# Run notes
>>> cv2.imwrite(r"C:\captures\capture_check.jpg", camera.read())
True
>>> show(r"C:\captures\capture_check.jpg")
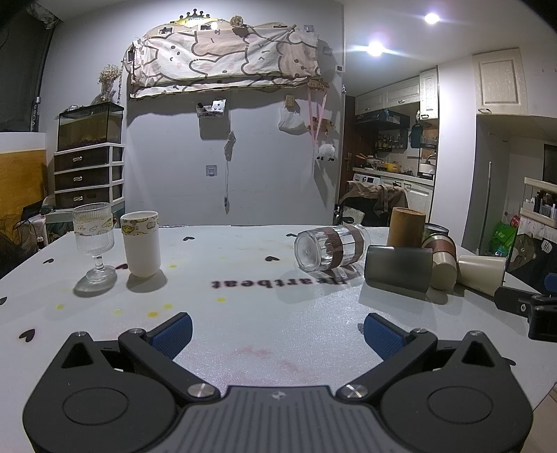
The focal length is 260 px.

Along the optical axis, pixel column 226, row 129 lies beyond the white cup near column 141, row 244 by 765 mm.
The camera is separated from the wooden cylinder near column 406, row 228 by 424 mm.
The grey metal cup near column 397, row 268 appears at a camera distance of 382 mm.
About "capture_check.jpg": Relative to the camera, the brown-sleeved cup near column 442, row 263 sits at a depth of 375 mm.
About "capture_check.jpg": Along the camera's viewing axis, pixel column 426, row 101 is 1698 mm out.
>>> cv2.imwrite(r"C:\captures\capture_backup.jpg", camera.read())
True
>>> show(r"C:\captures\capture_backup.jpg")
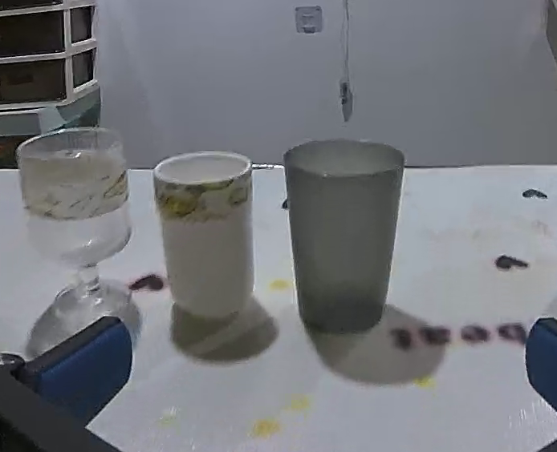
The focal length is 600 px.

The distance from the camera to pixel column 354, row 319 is 380 mm.
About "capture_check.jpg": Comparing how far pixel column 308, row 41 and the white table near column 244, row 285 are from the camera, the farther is pixel column 308, row 41.
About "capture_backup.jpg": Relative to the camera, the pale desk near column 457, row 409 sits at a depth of 306 mm.
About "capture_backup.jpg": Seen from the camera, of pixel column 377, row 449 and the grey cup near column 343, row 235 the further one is the grey cup near column 343, row 235.
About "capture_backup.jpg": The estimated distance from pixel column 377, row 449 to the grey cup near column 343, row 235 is 129 mm.
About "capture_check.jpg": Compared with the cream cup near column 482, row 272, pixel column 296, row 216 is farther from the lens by 982 mm.
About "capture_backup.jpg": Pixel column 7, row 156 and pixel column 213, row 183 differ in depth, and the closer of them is pixel column 213, row 183.
